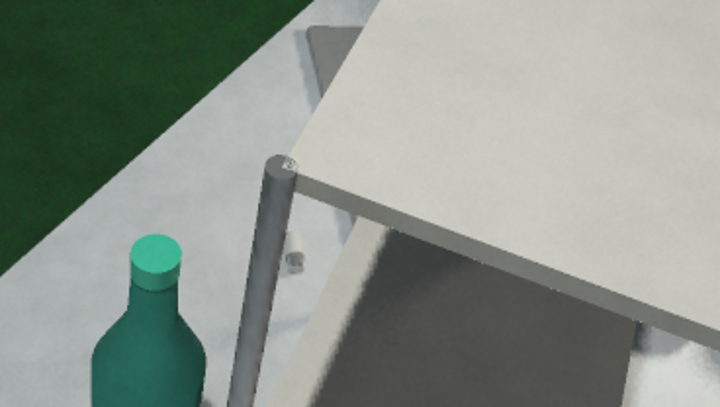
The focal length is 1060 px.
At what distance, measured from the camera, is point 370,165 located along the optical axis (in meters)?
0.310

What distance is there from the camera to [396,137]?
32.0 cm

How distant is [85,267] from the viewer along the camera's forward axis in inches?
39.23

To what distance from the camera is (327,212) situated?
3.592 ft

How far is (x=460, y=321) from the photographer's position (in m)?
0.524

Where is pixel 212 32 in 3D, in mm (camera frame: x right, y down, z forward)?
(-308, -356, 2201)

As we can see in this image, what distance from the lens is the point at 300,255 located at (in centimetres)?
103.0

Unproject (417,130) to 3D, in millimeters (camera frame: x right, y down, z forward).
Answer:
(18, -22, 324)

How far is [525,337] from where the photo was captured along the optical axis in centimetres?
52.5

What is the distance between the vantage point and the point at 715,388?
102.8cm

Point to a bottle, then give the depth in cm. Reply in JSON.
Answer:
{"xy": [145, 402], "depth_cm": 69.5}
